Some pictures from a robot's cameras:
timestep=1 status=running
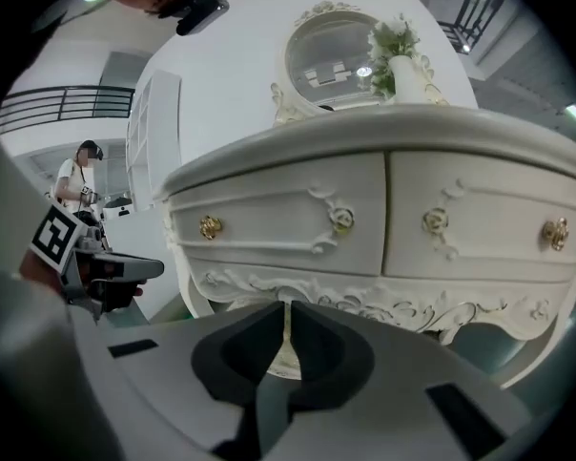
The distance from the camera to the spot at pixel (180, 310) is 714 millimeters.
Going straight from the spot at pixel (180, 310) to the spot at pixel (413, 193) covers 1130 millimeters.
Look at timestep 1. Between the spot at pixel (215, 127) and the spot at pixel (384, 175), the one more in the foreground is the spot at pixel (384, 175).
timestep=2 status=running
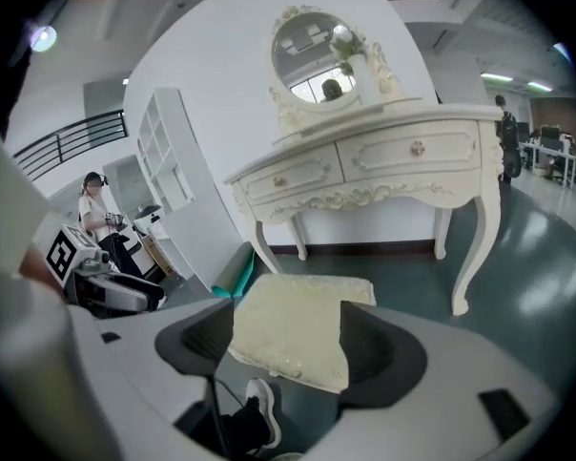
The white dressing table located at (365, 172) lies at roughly 353 millimeters from the camera.
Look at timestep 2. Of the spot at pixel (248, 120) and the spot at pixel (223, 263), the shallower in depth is the spot at pixel (248, 120).
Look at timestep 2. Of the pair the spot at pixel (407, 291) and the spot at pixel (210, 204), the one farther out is the spot at pixel (210, 204).
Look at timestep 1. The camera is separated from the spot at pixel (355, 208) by 119 millimeters.
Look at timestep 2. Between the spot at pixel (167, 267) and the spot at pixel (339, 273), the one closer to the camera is the spot at pixel (339, 273).
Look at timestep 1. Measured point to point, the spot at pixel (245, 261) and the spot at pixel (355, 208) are 145 millimeters apart.
